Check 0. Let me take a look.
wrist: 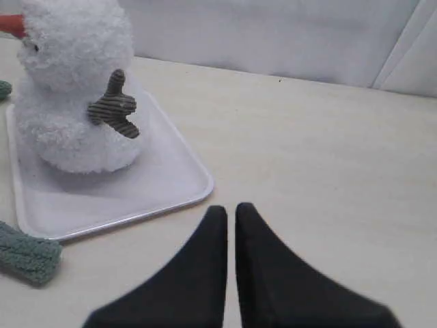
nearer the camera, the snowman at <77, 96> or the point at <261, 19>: snowman at <77, 96>
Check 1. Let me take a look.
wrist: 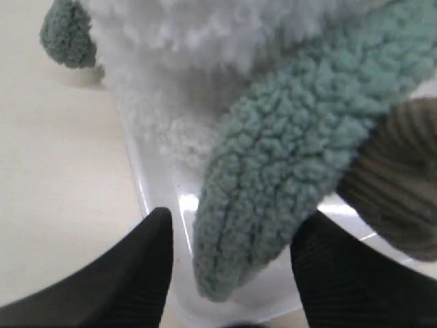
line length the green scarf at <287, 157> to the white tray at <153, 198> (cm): 13.4
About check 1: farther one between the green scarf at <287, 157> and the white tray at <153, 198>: white tray
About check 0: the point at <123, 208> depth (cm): 35.0
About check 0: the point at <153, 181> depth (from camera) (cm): 39.2
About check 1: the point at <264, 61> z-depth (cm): 8.9
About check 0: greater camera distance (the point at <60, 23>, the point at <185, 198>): point at <185, 198>
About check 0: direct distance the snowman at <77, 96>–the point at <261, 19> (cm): 43.9
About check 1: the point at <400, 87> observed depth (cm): 7.5
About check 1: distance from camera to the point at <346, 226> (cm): 19.0
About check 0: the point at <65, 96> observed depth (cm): 31.2
